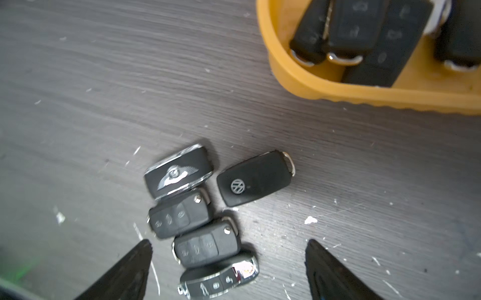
Prompt: In the wrist camera image, does the gripper need to move up or down to point straight at the black three-button car key @ (206, 282)?
Response: down

Prompt: In gripper-forward terms, how far away is the black three-button car key @ (206, 282) from the tips?
Response: 22 mm

Prompt: Operator check: the black three-button car key @ (206, 282) left or right of TCP?
Response: left

